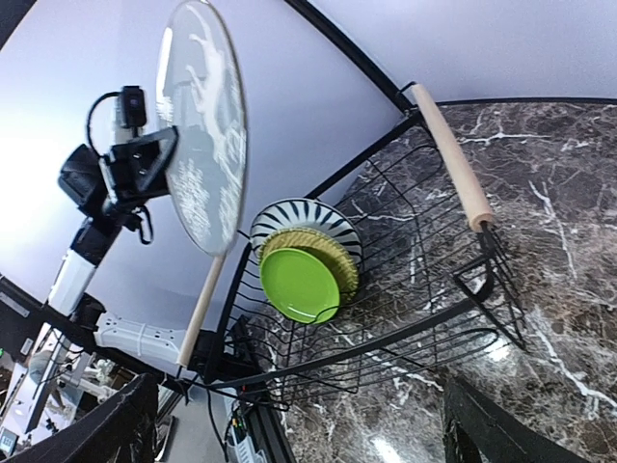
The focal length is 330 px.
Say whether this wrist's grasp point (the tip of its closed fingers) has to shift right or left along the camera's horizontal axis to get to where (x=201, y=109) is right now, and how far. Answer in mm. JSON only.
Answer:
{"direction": "left", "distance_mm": 80}

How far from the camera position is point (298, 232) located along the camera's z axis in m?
0.512

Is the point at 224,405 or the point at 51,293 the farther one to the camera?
the point at 224,405

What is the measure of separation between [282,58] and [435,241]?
55.5 cm

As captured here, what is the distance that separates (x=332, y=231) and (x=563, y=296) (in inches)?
14.11

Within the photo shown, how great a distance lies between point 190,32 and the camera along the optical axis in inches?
8.71

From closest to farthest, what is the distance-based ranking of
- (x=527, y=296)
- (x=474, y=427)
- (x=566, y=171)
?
(x=474, y=427) → (x=527, y=296) → (x=566, y=171)

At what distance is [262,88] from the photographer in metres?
0.727

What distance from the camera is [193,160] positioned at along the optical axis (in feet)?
0.907

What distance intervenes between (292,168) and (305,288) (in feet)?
1.179

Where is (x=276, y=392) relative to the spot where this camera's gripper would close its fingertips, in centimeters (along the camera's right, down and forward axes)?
(-4.3, 24.3, 46.6)

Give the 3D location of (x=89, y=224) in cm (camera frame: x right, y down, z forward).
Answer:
(-29.8, -1.1, 40.3)

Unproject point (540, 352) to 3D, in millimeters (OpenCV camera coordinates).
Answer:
(247, 123, 261)

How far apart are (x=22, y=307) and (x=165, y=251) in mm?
491

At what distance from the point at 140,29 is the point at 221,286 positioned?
662mm

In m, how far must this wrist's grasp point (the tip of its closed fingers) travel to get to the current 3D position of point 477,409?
0.053

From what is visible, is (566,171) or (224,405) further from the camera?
(224,405)

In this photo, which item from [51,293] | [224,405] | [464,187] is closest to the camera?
[464,187]

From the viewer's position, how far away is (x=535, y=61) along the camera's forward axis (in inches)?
15.53

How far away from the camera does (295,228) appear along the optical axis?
19.96 inches

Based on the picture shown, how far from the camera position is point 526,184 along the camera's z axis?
38.5 centimetres

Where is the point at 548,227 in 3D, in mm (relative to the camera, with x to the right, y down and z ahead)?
(306, -6, 327)

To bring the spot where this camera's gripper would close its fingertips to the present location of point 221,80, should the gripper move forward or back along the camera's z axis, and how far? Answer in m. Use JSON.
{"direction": "forward", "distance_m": 0.115}

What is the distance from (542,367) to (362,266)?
1.178ft

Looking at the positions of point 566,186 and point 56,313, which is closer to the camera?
point 566,186

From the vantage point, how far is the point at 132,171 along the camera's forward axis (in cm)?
33.8

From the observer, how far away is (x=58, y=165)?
0.617 m
